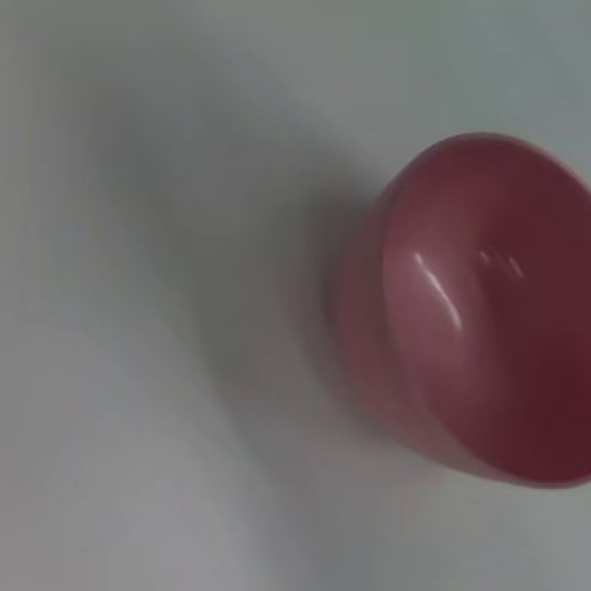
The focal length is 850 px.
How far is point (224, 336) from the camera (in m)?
0.36
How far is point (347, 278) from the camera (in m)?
0.34
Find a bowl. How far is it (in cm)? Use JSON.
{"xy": [474, 287], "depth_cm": 40.3}
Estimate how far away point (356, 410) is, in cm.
37.7
